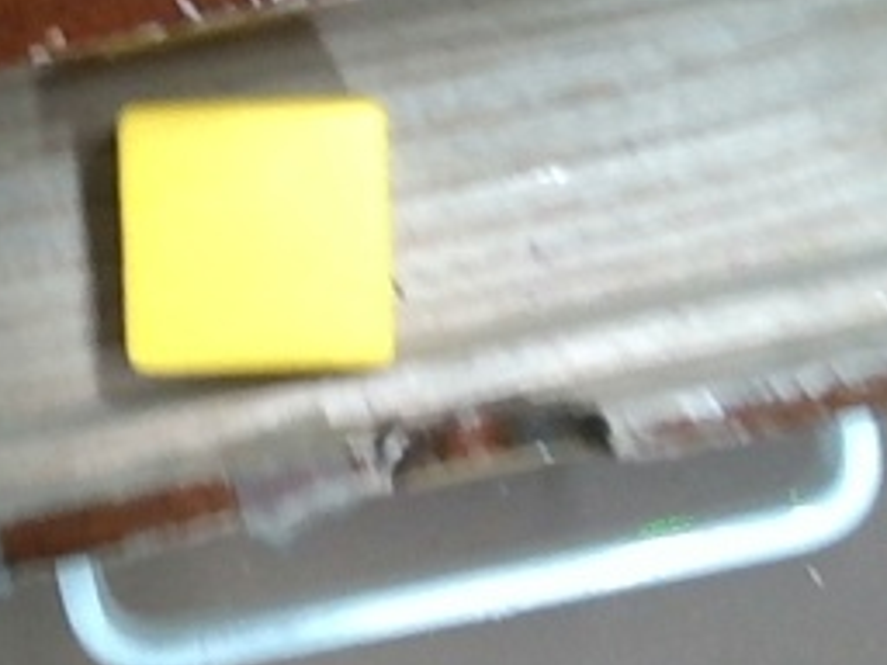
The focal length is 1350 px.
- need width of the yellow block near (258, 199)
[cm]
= 5.0
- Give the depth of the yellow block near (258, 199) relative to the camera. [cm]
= 24.9
